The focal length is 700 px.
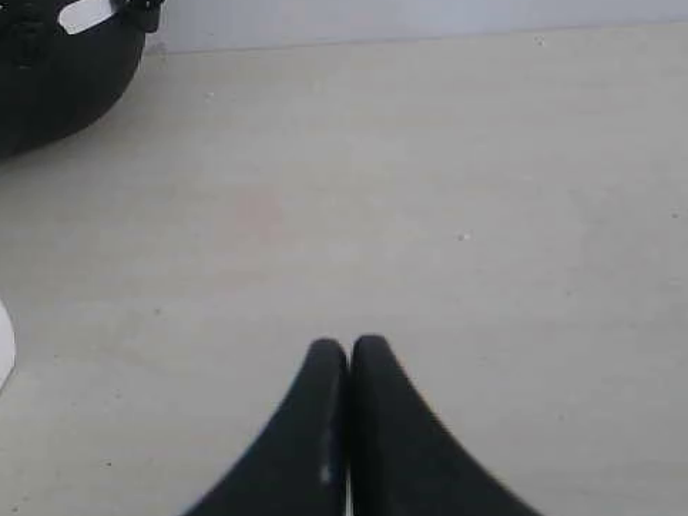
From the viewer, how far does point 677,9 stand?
0.616 m

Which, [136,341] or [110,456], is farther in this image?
[136,341]

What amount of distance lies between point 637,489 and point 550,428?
4.0cm

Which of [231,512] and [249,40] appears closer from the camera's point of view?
[231,512]

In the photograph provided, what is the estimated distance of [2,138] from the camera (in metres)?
0.454

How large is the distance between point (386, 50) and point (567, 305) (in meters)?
0.360

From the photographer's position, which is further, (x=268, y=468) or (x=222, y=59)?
(x=222, y=59)

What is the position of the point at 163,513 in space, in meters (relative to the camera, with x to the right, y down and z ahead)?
(-0.074, 0.103, 0.299)

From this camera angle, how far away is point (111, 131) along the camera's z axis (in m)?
0.563

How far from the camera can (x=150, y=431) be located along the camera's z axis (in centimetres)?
33.1

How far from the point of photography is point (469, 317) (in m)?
0.368

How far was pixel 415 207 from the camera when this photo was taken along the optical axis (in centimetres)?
44.9

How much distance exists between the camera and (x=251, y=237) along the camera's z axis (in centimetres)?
43.8

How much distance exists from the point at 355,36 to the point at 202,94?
0.157 metres

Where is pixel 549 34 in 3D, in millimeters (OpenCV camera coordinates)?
(190, -207, 638)

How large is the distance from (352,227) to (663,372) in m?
0.191

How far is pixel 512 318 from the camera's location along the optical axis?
0.365 metres

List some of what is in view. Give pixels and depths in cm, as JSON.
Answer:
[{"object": "helmet", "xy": [10, 59], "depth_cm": 41.6}]
